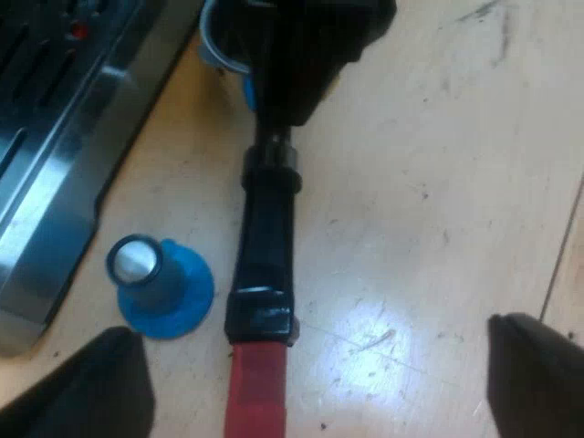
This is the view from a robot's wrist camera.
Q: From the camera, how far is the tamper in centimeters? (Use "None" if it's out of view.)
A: 25.1 centimetres
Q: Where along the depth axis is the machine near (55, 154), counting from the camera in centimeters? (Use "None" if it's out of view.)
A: 27.2 centimetres
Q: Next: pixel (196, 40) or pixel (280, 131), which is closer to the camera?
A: pixel (280, 131)
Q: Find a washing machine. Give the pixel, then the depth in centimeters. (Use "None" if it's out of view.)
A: None
